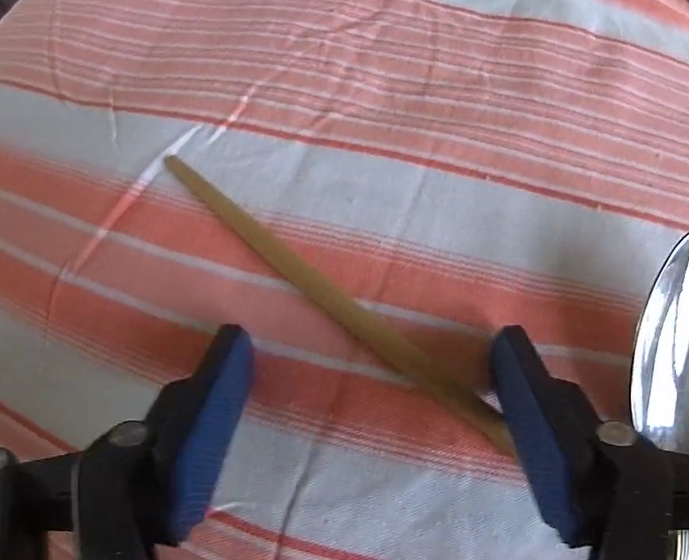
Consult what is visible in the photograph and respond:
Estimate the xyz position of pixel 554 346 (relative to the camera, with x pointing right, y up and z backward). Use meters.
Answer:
(0.054, -0.019, -0.121)

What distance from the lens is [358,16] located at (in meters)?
0.17

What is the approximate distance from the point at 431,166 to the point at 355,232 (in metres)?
0.03

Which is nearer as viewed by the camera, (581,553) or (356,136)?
(581,553)

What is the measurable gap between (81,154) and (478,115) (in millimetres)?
136

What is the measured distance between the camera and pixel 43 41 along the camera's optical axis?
0.18 meters

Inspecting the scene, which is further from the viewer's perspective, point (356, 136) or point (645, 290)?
point (356, 136)

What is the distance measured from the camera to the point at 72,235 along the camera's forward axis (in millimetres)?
140

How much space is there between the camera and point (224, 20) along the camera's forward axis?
0.17 metres

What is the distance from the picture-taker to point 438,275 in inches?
5.15

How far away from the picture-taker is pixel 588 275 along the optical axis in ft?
0.42

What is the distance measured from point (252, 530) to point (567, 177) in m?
0.13

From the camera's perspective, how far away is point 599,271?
0.13 m

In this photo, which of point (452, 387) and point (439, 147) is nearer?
point (452, 387)

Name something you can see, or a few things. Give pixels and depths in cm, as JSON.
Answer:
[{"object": "lone wooden chopstick", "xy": [309, 282], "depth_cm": 13.2}]

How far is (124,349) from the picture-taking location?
127mm

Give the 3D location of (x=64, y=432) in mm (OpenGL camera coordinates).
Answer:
(-77, -45, -118)

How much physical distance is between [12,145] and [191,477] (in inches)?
5.97
